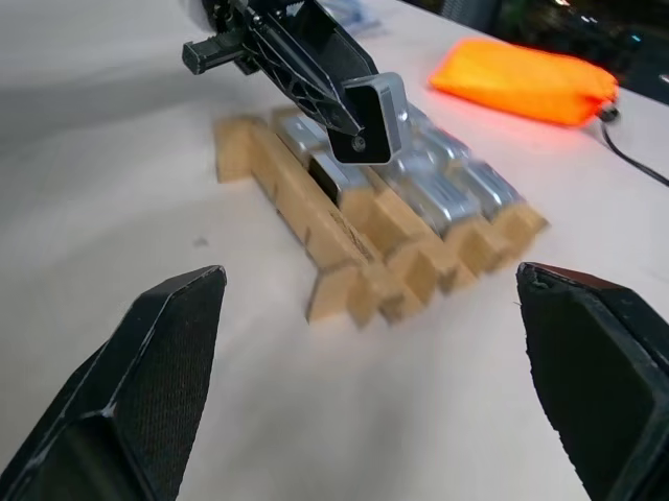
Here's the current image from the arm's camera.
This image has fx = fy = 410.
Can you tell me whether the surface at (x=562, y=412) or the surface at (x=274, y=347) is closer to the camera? The surface at (x=562, y=412) is nearer.
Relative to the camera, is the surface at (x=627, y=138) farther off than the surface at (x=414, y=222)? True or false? True.
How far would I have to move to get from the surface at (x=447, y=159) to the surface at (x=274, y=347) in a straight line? Looks like 18.5 centimetres.
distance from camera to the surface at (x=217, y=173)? 30.5 centimetres or so.
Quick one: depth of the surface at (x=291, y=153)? Somewhere near 28.6 centimetres.
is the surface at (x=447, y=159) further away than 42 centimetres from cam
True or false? False.
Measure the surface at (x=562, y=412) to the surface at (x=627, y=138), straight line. It's about 52.3 centimetres.
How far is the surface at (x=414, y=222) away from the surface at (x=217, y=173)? The distance is about 14.9 centimetres.
